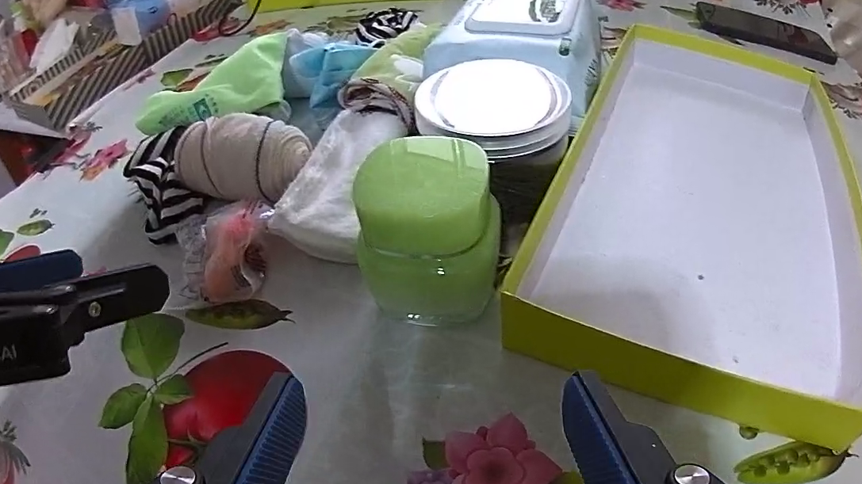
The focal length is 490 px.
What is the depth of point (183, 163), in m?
0.250
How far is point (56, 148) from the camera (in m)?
0.386
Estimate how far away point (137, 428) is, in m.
0.175
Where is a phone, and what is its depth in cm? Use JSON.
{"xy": [729, 21], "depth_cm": 39.6}
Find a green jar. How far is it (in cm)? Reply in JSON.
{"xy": [429, 215], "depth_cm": 15.6}
